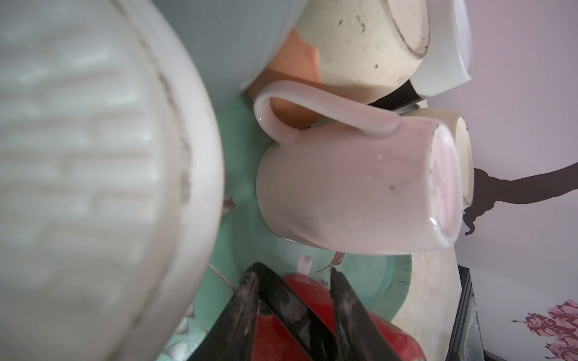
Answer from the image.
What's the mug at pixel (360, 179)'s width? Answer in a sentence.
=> My estimate is 7.8 centimetres.
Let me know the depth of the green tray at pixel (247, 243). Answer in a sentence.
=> I'd estimate 14.1 centimetres.
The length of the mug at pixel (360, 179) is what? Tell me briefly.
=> 11.7 centimetres.
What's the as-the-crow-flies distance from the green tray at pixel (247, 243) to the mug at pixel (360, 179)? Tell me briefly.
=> About 8.8 centimetres, straight-line.
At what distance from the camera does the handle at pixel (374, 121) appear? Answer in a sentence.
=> Its depth is about 9.5 centimetres.
